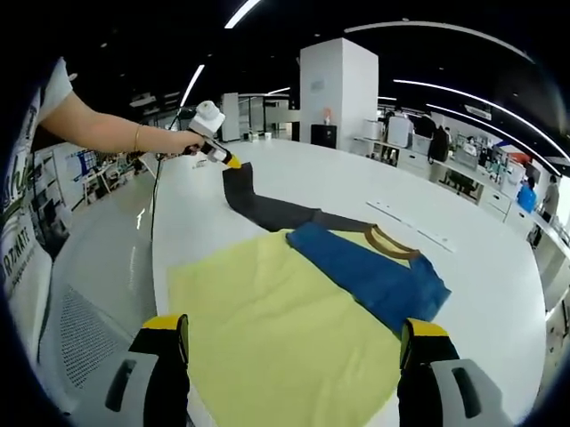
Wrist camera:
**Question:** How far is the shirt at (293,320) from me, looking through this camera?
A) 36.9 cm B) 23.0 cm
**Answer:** B

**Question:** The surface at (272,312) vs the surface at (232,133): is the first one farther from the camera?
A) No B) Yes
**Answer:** A

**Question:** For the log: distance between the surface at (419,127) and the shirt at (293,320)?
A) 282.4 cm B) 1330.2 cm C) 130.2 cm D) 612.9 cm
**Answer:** A

